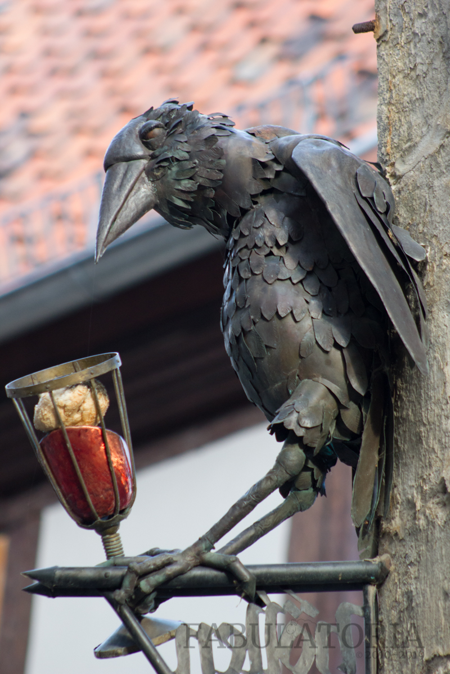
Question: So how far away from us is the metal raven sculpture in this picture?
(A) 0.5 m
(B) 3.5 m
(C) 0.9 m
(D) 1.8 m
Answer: D

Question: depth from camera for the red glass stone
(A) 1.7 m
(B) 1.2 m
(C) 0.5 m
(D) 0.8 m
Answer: A

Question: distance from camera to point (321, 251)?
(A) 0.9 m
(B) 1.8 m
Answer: B

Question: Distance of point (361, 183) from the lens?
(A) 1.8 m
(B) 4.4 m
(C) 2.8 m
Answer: A

